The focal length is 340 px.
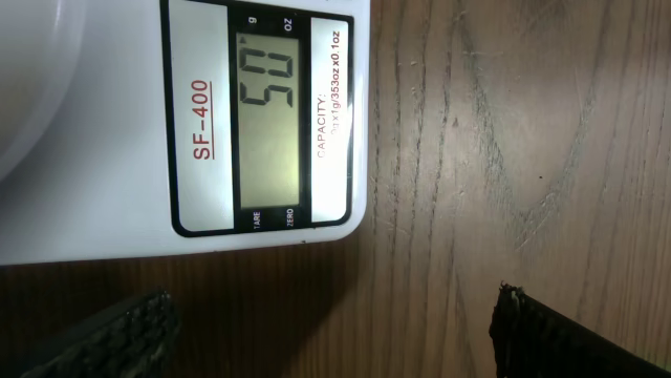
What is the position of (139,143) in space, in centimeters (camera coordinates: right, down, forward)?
(-5.5, -1.3, 9.4)

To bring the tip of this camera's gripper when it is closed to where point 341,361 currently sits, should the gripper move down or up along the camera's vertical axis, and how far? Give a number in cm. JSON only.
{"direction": "down", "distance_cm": 3.9}

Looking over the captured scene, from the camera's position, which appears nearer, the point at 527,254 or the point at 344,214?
the point at 344,214

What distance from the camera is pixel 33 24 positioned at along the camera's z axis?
3.03 inches

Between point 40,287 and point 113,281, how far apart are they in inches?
0.85

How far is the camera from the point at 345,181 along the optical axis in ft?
0.38

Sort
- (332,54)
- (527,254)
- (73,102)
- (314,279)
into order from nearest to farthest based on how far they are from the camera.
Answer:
(73,102) < (332,54) < (314,279) < (527,254)

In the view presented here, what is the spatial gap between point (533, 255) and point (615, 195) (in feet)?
0.17

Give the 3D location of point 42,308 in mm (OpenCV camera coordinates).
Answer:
(-100, 40, 114)

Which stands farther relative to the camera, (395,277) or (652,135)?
(652,135)

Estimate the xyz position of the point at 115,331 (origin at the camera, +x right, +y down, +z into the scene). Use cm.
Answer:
(-4.8, 3.1, 7.4)

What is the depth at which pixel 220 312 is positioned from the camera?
12.8 centimetres

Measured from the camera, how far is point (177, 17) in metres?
0.09

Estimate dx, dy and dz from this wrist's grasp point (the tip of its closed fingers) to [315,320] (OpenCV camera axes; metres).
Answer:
(-0.008, 0.019, 0.042)

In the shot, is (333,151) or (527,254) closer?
(333,151)

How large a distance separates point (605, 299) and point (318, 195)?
16.3 centimetres

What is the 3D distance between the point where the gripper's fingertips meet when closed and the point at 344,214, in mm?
33

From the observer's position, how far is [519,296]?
0.09m

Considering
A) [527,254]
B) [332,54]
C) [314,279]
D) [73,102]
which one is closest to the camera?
[73,102]

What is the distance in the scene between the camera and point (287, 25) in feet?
0.34

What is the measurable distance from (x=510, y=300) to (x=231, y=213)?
8.4cm

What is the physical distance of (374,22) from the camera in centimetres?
12.6

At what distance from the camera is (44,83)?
0.268 ft

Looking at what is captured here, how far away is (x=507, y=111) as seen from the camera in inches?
5.68

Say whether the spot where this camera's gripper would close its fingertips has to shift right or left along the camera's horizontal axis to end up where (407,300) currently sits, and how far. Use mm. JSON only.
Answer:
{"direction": "right", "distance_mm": 31}

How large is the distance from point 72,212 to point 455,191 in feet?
0.43
